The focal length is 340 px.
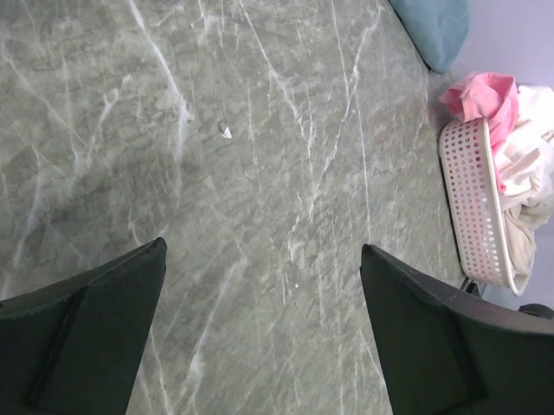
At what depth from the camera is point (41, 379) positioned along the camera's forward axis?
0.072m

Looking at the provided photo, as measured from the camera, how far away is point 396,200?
1.581 feet

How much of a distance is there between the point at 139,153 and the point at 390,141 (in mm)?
363

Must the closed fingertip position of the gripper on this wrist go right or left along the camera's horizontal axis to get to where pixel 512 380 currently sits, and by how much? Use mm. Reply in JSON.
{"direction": "right", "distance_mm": 46}

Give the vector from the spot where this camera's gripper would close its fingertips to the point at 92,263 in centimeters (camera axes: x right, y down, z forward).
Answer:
(-10.9, 1.6, 6.0)

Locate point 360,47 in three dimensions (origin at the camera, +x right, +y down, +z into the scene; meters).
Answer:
(0.112, -0.214, 0.443)

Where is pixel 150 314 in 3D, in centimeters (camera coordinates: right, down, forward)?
(-4.9, 4.1, 13.3)

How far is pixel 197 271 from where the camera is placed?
26.0 centimetres

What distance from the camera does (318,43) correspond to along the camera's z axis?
382 millimetres

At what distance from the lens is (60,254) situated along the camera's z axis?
0.651 feet

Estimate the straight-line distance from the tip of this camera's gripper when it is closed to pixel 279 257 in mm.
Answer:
172

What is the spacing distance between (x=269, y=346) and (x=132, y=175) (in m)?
0.188

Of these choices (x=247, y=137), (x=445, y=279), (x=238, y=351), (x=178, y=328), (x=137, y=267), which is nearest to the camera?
(x=137, y=267)

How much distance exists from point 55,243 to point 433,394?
205mm

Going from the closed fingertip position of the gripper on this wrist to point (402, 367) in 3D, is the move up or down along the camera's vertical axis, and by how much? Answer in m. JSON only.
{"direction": "down", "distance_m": 0.030}

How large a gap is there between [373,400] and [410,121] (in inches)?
15.97

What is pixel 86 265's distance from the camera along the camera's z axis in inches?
8.18

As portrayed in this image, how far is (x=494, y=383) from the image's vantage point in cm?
6.0

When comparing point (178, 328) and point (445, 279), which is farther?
point (445, 279)

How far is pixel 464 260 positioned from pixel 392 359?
0.609 meters

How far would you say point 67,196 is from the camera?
0.203 meters

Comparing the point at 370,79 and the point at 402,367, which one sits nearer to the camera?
the point at 402,367

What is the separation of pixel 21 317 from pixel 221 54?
0.270m

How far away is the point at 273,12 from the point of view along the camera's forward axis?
0.336m

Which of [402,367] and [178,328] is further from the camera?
[178,328]

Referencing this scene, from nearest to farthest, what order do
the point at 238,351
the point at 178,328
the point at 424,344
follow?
the point at 424,344 → the point at 178,328 → the point at 238,351

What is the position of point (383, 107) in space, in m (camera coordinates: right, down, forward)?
(0.153, -0.144, 0.477)
